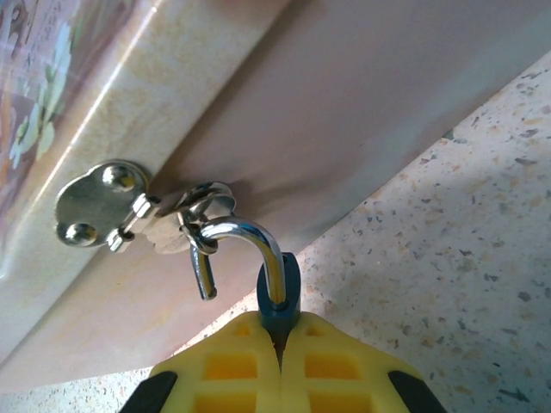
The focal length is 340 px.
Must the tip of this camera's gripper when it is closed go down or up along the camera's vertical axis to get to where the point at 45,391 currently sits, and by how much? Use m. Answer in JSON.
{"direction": "down", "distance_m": 0.100}

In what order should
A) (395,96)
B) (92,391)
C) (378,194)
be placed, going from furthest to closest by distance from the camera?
(92,391)
(378,194)
(395,96)

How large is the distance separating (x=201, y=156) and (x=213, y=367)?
44mm

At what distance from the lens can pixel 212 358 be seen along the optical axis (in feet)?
0.233

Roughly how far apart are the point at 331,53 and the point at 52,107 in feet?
0.173

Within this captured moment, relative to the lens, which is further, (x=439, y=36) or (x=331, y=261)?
(x=331, y=261)

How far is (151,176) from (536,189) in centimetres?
8.9

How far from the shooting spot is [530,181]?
83mm

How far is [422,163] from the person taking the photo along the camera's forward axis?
101 mm

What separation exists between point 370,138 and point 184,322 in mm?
100

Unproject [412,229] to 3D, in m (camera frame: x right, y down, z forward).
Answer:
(0.040, 0.006, 0.099)

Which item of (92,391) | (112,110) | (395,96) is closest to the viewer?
(112,110)

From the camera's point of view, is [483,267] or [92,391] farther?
[92,391]

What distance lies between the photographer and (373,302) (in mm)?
103

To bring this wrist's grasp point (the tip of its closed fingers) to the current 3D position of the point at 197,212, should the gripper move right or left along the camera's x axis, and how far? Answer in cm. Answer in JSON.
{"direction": "left", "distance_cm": 1.9}

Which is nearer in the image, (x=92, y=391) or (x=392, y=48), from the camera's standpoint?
(x=392, y=48)

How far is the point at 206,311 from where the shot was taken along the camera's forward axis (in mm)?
134

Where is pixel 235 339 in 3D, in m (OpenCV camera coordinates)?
(-0.009, 0.030, 0.077)

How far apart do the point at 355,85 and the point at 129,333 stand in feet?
0.366

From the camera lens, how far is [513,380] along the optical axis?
0.078 m

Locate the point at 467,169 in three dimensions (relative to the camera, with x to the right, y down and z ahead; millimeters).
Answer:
(53, -11, 93)

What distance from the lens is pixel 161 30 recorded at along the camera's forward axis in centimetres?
4.5

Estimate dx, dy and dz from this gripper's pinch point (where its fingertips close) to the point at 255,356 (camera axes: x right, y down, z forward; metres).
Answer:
(-0.006, -0.004, -0.022)

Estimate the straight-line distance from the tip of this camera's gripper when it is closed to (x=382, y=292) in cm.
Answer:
3.3

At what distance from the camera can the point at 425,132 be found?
9.4 cm

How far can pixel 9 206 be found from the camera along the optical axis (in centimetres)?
6.7

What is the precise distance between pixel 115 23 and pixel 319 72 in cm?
3.5
